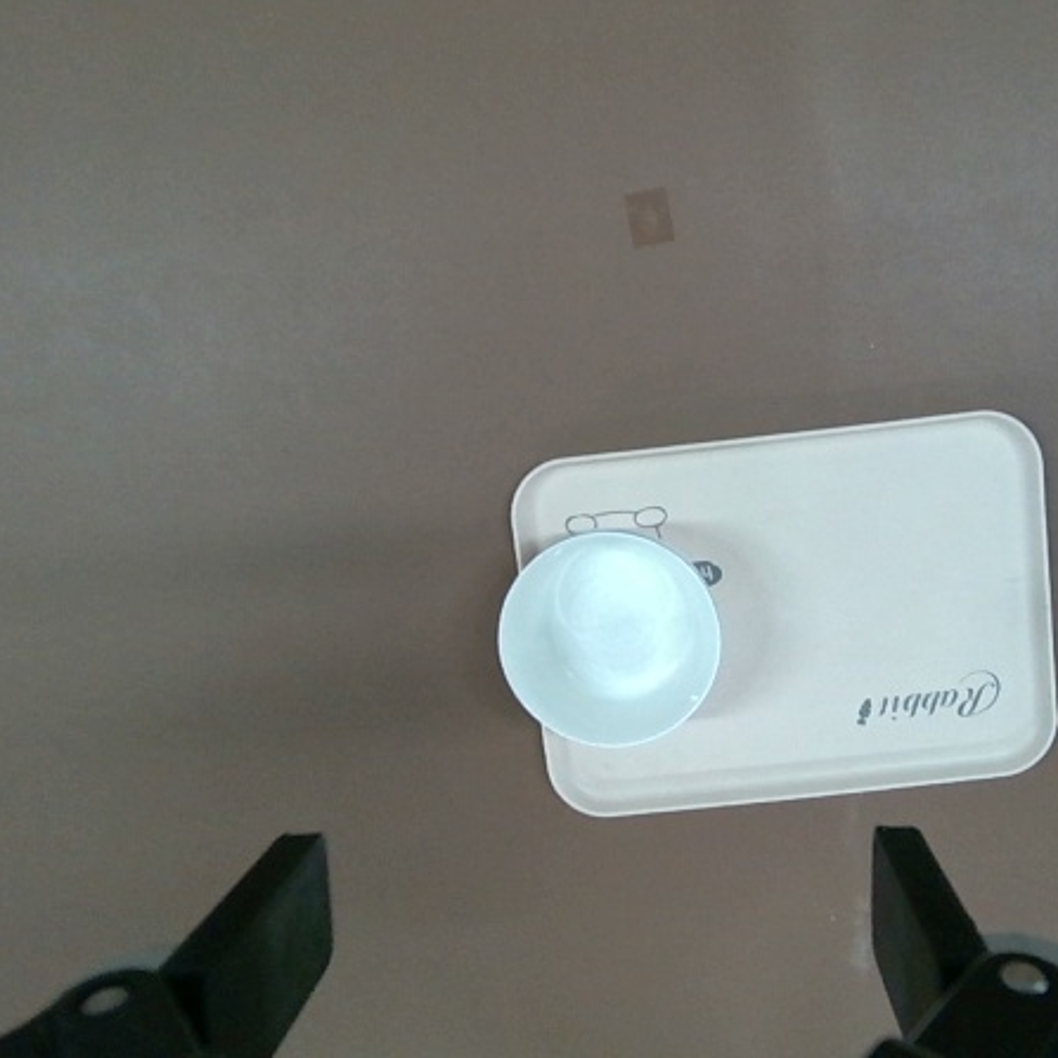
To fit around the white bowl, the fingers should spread 118 millimetres.
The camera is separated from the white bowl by 528 millimetres.
